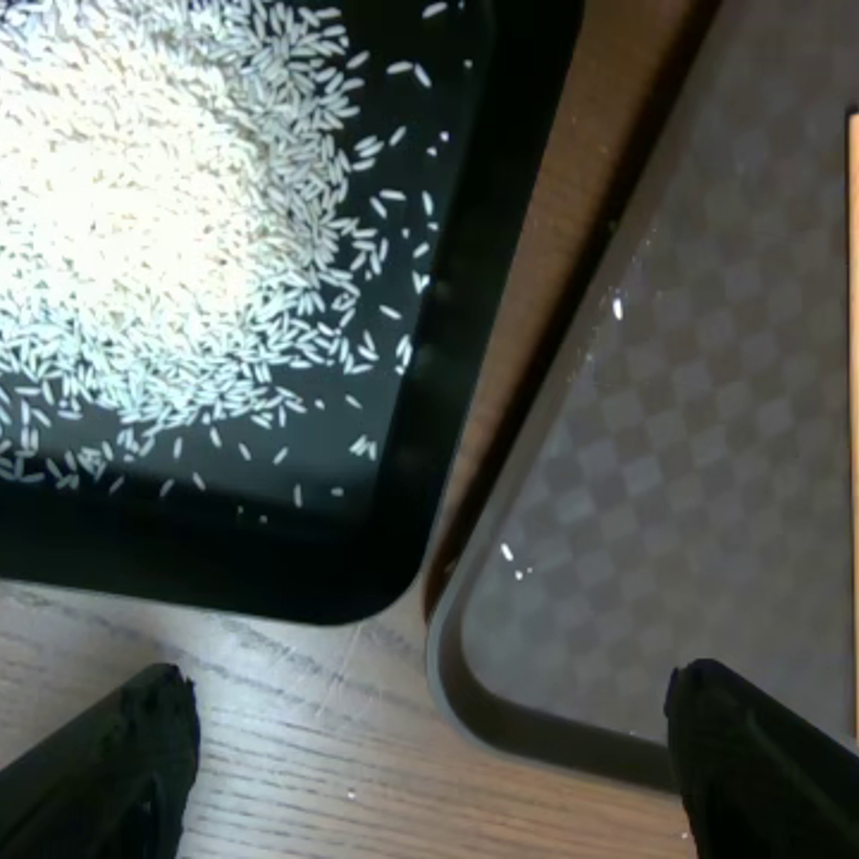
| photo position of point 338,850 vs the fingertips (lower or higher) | Lower. |
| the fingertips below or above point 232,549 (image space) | Below. |
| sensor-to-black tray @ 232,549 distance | 23.0 cm. |
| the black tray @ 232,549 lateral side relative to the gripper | Left. |
